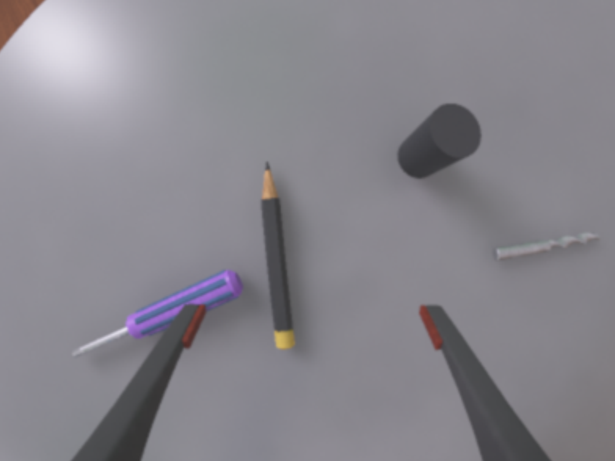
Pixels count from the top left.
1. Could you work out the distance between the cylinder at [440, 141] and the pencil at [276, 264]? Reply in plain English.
The straight-line distance between the cylinder at [440, 141] and the pencil at [276, 264] is 4.1 inches.
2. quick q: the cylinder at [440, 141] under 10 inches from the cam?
Yes
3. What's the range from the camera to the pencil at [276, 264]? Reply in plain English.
Relative to the camera, the pencil at [276, 264] sits at a depth of 7.1 inches.
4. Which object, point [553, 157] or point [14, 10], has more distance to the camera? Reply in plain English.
Looking at point [553, 157] and point [14, 10], the one further back is point [14, 10].
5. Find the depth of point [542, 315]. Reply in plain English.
The camera sees point [542, 315] at a depth of 7.5 inches.
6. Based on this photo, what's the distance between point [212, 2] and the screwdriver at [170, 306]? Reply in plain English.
The straight-line distance between point [212, 2] and the screwdriver at [170, 306] is 8.1 inches.
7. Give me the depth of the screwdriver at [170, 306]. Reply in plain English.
In camera coordinates, the screwdriver at [170, 306] has a depth of 6.9 inches.
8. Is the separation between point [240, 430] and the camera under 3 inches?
No
